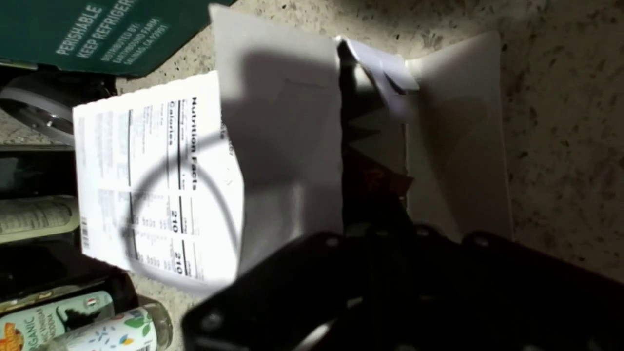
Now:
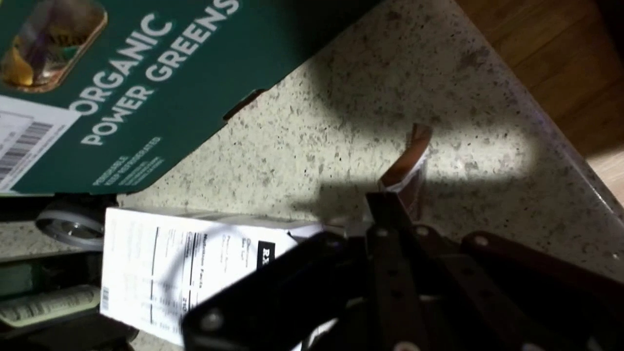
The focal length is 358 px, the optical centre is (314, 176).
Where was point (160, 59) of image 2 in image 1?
out of view
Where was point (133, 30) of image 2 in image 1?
out of view
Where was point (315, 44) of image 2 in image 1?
out of view
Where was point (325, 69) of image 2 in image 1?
out of view
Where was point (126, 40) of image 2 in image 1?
out of view
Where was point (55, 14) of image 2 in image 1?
out of view
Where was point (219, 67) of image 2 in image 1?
out of view
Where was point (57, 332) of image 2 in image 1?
[18, 258]
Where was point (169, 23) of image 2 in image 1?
out of view
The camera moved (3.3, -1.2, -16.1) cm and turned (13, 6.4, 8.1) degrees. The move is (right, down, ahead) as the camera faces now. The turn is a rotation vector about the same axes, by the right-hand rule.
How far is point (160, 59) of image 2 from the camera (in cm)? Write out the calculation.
Match in image 1: out of view, so can't triangulate
Depth by eye ~ 27.3 cm
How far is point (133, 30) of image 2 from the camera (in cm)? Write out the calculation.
Match in image 1: out of view, so can't triangulate
Depth by eye ~ 24.1 cm
